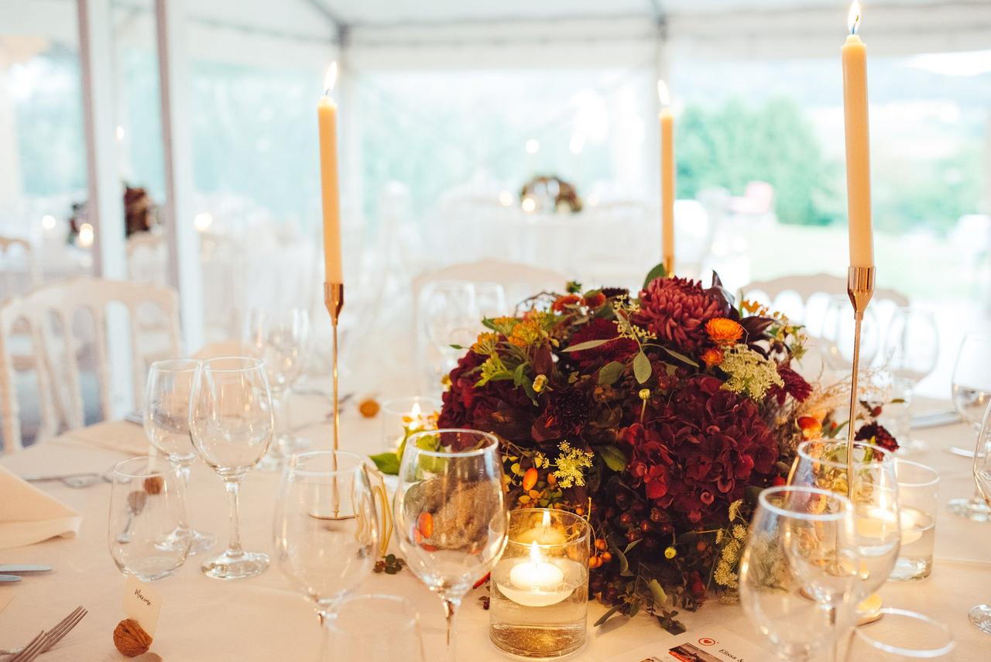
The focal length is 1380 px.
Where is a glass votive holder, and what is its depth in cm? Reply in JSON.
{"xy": [916, 519], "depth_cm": 116.7}
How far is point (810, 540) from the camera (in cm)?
88.1
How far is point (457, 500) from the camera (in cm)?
93.6
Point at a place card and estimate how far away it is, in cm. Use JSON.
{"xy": [142, 604], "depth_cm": 106.3}
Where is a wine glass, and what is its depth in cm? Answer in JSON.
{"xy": [231, 442], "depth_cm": 116.8}
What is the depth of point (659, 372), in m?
1.109
